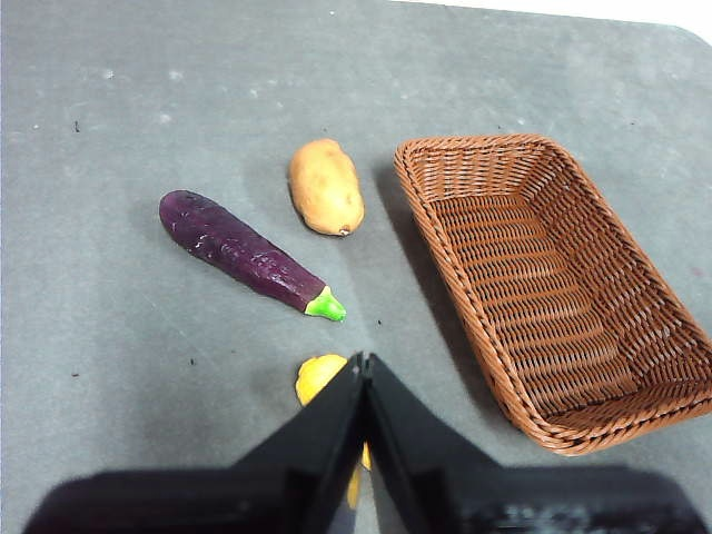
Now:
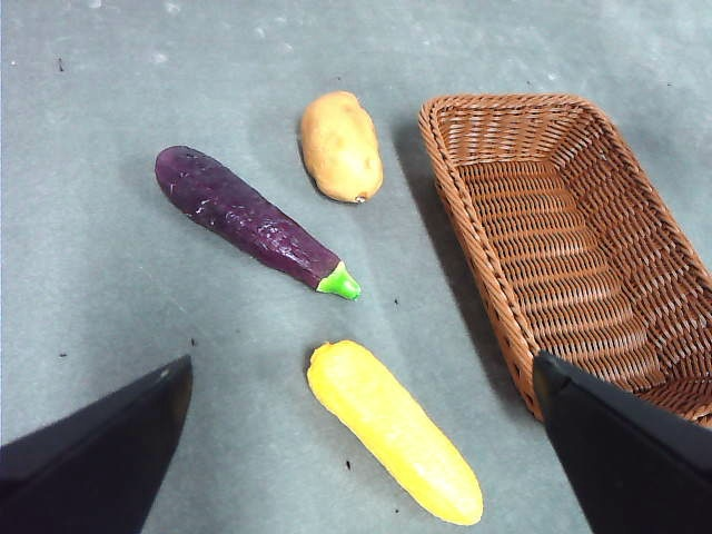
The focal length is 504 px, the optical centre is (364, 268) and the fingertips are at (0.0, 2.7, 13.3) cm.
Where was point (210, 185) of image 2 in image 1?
[208, 222]
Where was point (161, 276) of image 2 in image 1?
[164, 304]
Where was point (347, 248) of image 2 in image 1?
[333, 275]
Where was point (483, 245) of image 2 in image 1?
[454, 265]
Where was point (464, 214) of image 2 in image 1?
[436, 239]
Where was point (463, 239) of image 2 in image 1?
[437, 263]
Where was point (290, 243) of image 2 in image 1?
[280, 270]
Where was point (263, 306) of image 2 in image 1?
[256, 329]
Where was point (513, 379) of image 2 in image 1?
[490, 390]
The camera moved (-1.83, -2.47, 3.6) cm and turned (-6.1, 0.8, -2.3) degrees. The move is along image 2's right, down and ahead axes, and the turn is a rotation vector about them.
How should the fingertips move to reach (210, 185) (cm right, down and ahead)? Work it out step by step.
In image 1: (208, 222)
Lens distortion: small
Without the rotation = (208, 222) rotated by (6.1, -0.8, 2.3) degrees = (201, 160)
Disparity in y = 160 - 185 = -25 px
Pixels from centre = 160 - 268 = -108 px
Depth = (focal length * move down - pixels from centre * move ahead) / disparity = (504 * (-2.47) - (-108) * 3.6) / (-25) = (-1244.88 - (-388.8)) / (-25) = -856.08 / (-25) = 34.2 cm
Right of the camera = (x - centre x) * depth / focal length = (210 - 364) * 34.2 / 504 = -10.5 cm
Down from the camera = (y - centre y) * depth / focal length = (185 - 268) * 34.2 / 504 = -5.6 cm
Offset = (right, down, depth) - fingertips = (-10.5, -5.6, 34.2) - (0.0, 2.7, 13.3) = (-10.5, -8.3, 20.9) cm
If I closed now, would that point be between the fingertips? no
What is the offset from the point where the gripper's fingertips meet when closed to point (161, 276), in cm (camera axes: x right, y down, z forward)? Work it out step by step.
In image 1: (164, 304)
Lens distortion: small
Without the rotation = (164, 304) rotated by (6.1, -0.8, 2.3) degrees = (156, 242)
Disparity in y = 242 - 276 = -34 px
Pixels from centre = 242 - 268 = -26 px
Depth = (focal length * move down - pixels from centre * move ahead) / disparity = (504 * (-2.47) - (-26) * 3.6) / (-34) = (-1244.88 - (-93.6)) / (-34) = -1151.28 / (-34) = 33.9 cm
Right of the camera = (x - centre x) * depth / focal length = (161 - 364) * 33.9 / 504 = -13.7 cm
Down from the camera = (y - centre y) * depth / focal length = (276 - 268) * 33.9 / 504 = 0.5 cm
Offset = (right, down, depth) - fingertips = (-13.7, 0.5, 33.9) - (0.0, 2.7, 13.3) = (-13.7, -2.2, 20.6) cm
If I closed now, would that point be between the fingertips? no
